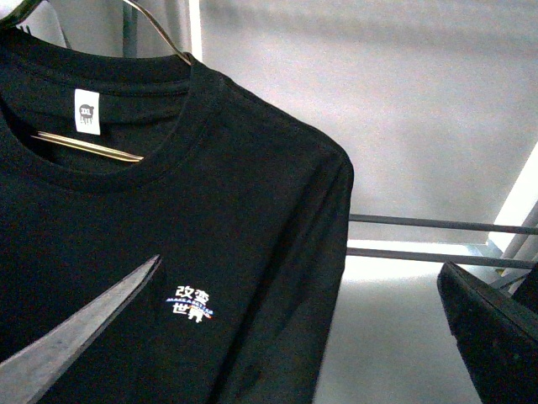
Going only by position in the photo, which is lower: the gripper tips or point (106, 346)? In the photo, point (106, 346) appears lower than the gripper tips.
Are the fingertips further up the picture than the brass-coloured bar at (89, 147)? No.
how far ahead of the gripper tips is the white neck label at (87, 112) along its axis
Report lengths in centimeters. Still 17 cm.
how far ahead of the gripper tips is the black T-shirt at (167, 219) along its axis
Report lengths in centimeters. Still 13 cm.
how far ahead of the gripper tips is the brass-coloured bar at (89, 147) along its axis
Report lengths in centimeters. Still 16 cm.
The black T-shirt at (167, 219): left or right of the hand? Going by the photo, left.
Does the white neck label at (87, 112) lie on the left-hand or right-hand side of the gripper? That's left.
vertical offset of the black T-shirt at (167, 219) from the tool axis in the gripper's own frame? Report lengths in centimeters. Go 7 cm down.
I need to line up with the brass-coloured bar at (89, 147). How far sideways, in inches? My estimate is 6 in to the left.
